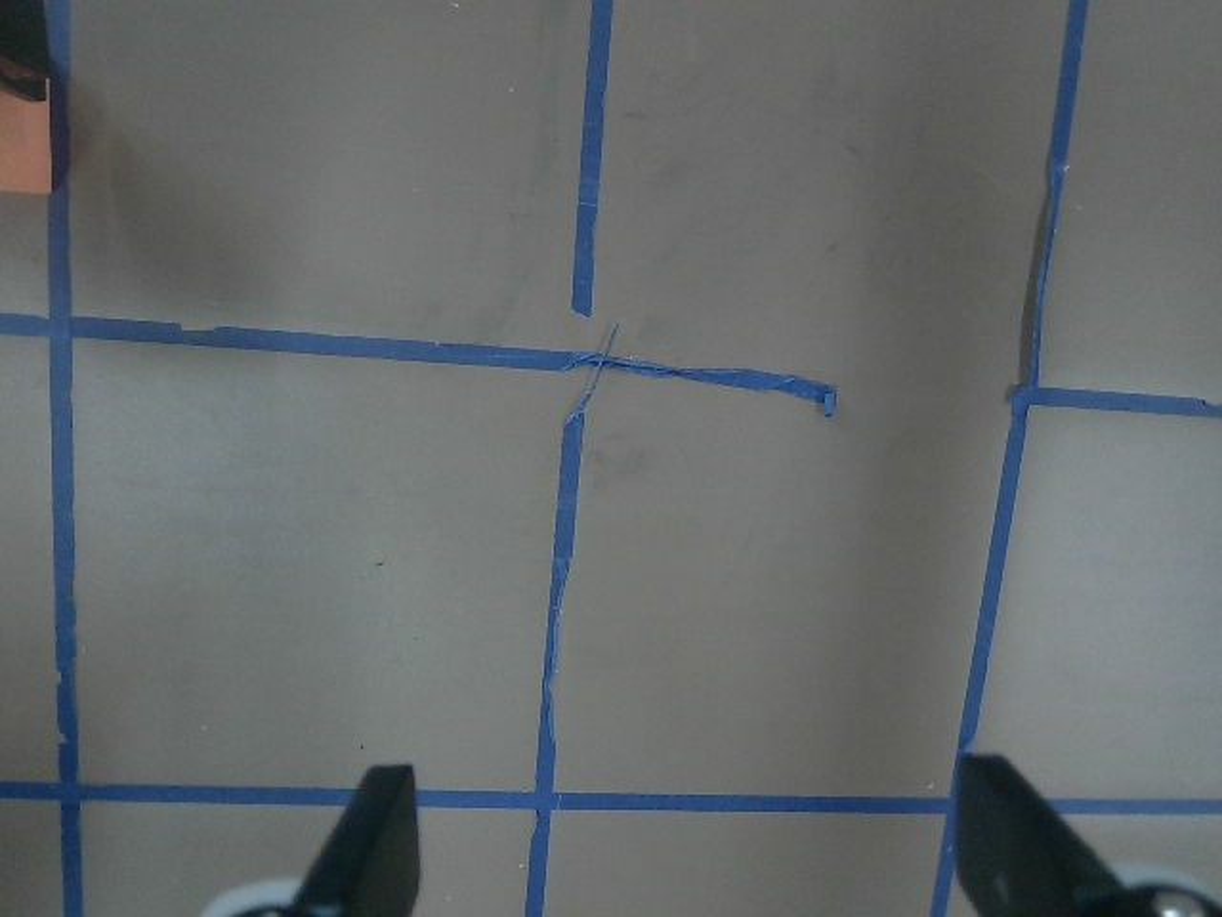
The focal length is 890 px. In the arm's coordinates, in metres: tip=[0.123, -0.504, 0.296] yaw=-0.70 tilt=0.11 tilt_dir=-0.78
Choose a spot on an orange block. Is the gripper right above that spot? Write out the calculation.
Orange block: pixel (23, 119)
Going straight down, the gripper lands at: (578, 509)
Gap right in the image ≈ -0.237 m
Gap up in the image ≈ 0.186 m
Image right, in the arm's axes = (cos(yaw), sin(yaw)) = (cos(-0.70), sin(-0.70)) = (0.765, -0.644)
Image up, in the arm's axes = (-sin(yaw), cos(yaw)) = (0.644, 0.765)
Move = gap right × image right + gap up × image up = -0.237 × (0.765, -0.644) + 0.186 × (0.644, 0.765) = (-0.062, 0.295) m
Goal = tip + move = (0.123, -0.504) + (-0.062, 0.295) = (0.061, -0.209) m
Length of the move = √((-0.062)² + 0.295²) = 0.301 m
Lined up (within 0.02 m)? 0.301 ≥ 0.02, so no
